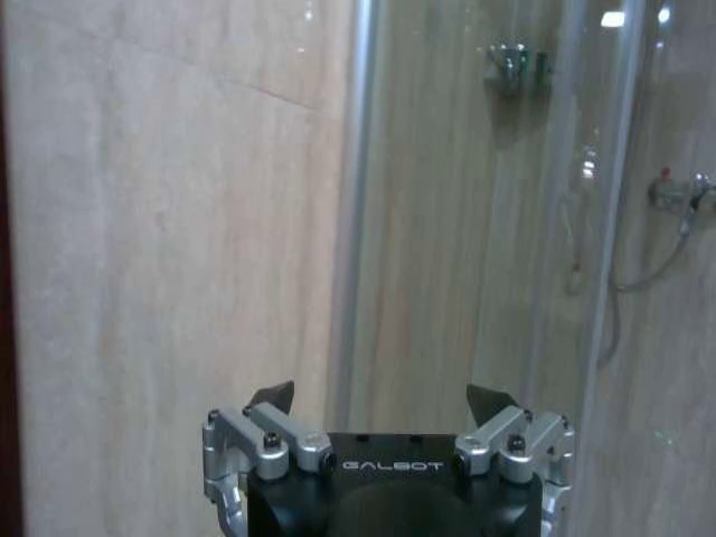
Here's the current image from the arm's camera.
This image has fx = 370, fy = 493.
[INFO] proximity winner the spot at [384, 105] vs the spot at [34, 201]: The spot at [34, 201]
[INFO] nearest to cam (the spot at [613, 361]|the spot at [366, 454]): The spot at [366, 454]
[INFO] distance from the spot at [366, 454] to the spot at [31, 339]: 48 centimeters
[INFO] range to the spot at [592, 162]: 52 centimeters
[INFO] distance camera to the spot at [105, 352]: 47 centimeters
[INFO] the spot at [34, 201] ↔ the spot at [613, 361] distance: 150 centimeters
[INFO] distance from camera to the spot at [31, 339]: 42 centimeters
